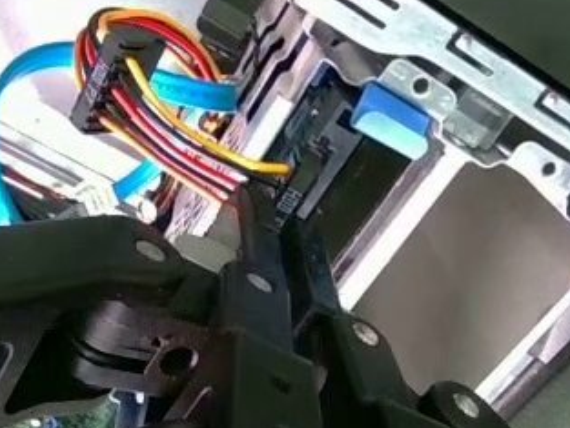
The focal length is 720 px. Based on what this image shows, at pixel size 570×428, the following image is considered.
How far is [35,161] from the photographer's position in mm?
318

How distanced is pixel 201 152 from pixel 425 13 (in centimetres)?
5.6

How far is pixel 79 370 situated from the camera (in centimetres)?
10.6

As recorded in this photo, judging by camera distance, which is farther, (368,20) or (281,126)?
(281,126)

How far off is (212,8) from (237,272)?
0.051 m

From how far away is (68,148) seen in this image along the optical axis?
31.8 cm

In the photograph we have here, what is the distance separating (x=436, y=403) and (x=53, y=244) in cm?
6.4

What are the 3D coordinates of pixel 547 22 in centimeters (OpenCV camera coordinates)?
(4.7, -3.4, 13.9)

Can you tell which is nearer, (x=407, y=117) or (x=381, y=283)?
(x=407, y=117)

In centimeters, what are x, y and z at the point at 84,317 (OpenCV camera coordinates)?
(-2.9, 1.5, 10.2)

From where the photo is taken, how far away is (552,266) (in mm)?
194

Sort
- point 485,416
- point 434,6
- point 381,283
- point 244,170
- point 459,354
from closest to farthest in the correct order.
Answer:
point 485,416
point 434,6
point 244,170
point 459,354
point 381,283

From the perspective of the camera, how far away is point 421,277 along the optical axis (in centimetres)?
28.1

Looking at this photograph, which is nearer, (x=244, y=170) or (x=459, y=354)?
(x=244, y=170)

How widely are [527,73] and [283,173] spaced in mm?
55

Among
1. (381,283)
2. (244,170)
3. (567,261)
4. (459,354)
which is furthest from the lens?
(381,283)

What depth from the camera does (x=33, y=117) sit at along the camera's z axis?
1.021 feet

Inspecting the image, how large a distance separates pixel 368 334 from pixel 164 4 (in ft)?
0.691

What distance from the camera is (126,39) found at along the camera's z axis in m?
0.158

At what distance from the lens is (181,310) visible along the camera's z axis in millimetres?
110

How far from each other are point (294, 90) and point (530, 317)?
8.0 cm

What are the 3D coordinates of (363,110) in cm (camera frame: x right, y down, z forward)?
(1.6, -2.1, 15.5)

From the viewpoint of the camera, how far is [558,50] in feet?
0.464
